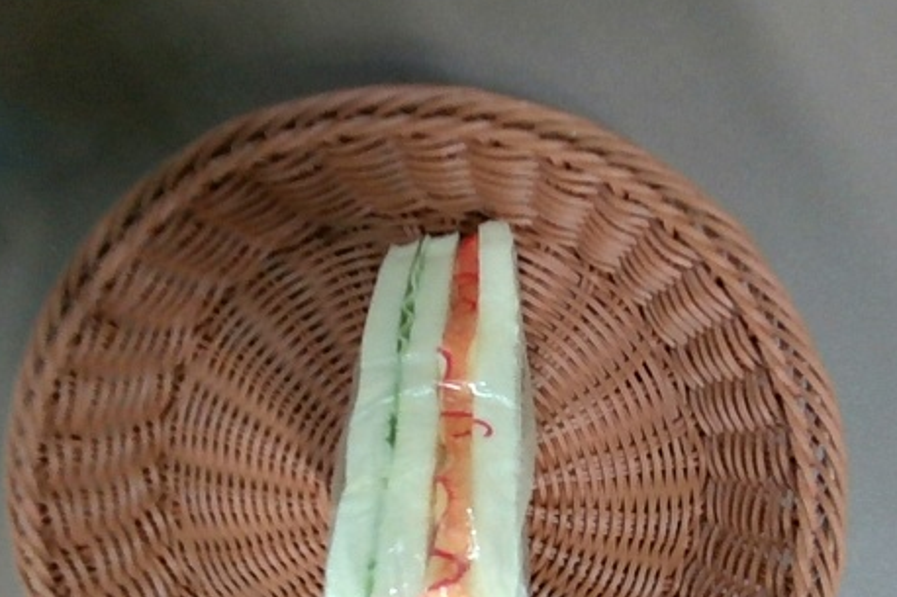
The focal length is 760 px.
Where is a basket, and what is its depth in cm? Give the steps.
Position in the image: (700, 402)
Endpoints: (6, 468), (845, 468)
Size in the image = 845 - 6 = 839 px
Actual size ≈ 28.9 cm
Distance = focal length * actual size / size in the image = 760 * 28.9 / 839 = 26.2 cm
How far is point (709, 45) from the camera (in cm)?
27.6
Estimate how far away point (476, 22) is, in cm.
28.0
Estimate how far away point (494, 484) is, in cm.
20.3
